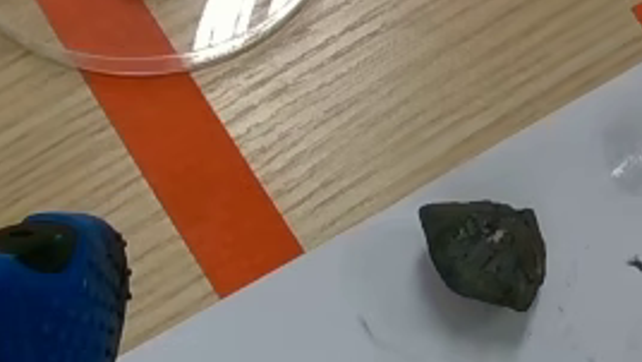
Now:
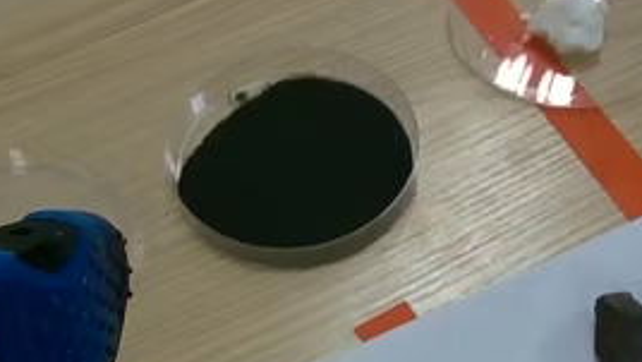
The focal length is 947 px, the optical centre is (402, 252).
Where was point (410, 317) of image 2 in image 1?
out of view
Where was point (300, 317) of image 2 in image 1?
out of view
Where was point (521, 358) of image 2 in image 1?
out of view
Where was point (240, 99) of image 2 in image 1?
out of view
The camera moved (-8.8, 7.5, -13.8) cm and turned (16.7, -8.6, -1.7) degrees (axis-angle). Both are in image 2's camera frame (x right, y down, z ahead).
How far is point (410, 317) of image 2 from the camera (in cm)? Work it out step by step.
Same point in image 1: out of view, so can't triangulate
Estimated depth ≈ 30.7 cm
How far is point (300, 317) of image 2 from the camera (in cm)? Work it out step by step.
Same point in image 1: out of view, so can't triangulate
Estimated depth ≈ 30.7 cm
